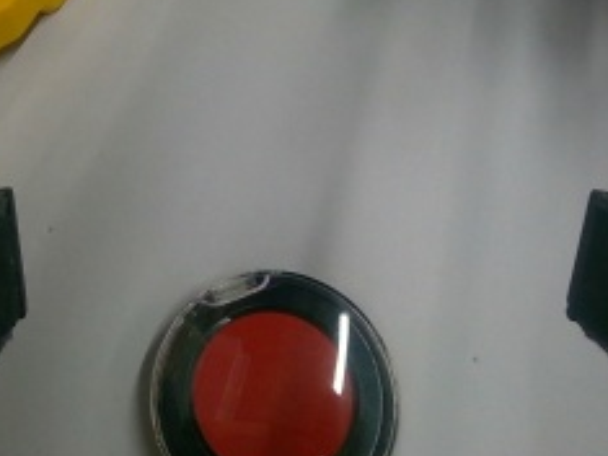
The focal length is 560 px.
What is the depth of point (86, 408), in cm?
14.4
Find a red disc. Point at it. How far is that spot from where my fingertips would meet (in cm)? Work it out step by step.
Where the fingertips would meet: pixel (293, 208), depth ~ 11.4 cm
Red disc: pixel (275, 397), depth ~ 14.2 cm
Forward = object depth - fingertip depth = 14.2 - 11.4 = 2.8 cm
Right of the fingertips ~ -0.2 cm
Down from the fingertips ~ 5.0 cm
Total distance = sqrt(forward**2 + right**2 + down**2) = sqrt(2.8**2 + (-0.2)**2 + 5.0**2) = 5.7 cm
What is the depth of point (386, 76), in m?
0.21
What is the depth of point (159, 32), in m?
0.21
